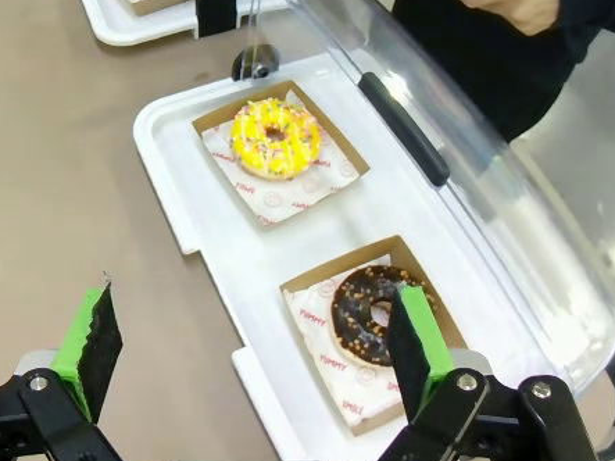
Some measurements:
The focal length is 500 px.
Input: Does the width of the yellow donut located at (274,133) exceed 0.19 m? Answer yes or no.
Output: No
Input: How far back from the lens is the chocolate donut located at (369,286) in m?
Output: 0.422
